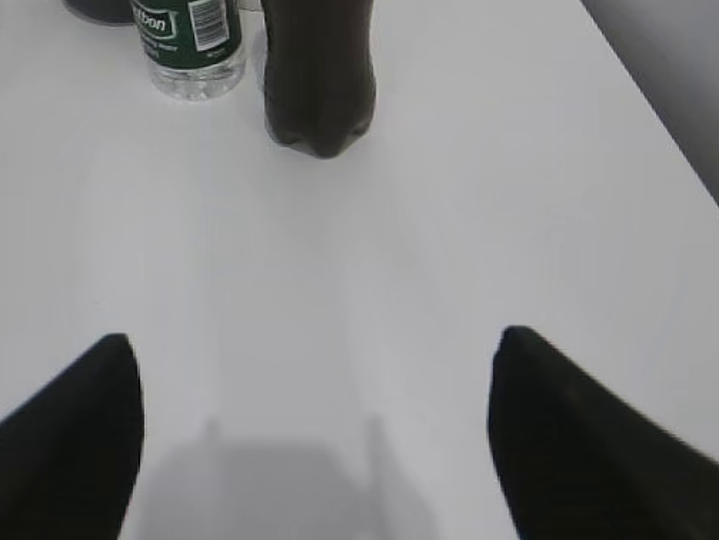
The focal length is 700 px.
> In three-dimensional space, how far apart are the cola bottle near column 316, row 39 and the point at column 475, row 509?
approx. 20.3 centimetres
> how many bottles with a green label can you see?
just one
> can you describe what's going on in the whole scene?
a gripper's two dark, blurry fingers reach in from the bottom over a mostly bare white surface. at the top edge, partly cut off, are a clear bottle with a green label, a dark brown bottle-like object and another dark object in the corner. nothing is being held between the fingers.
> How far away does the point at column 212, row 477 sit from the point where this was shot?
approx. 27.5 centimetres
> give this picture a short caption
gripper over a mostly empty white table
> Tell me how far it is between the point at column 433, row 475 and the point at column 202, row 402.
approx. 9.8 centimetres
